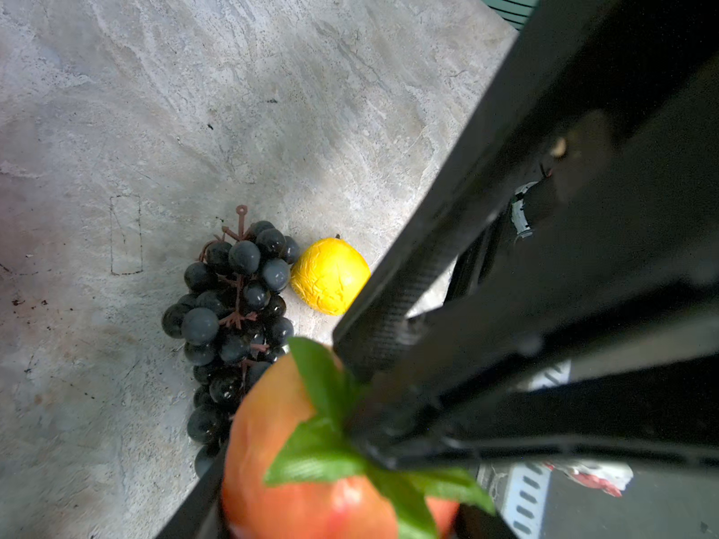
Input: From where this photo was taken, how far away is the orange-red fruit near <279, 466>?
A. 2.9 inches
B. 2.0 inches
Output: B
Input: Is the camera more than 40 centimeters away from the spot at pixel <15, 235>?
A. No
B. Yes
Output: A
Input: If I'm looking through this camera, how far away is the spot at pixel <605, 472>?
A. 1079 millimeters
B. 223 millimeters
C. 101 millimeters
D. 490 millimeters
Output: B
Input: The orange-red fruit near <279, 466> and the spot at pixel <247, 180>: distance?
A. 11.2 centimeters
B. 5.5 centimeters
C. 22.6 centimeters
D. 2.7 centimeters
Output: C
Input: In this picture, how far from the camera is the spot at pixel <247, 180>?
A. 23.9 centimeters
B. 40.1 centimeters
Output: A
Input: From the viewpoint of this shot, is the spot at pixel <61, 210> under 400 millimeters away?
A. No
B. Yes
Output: B
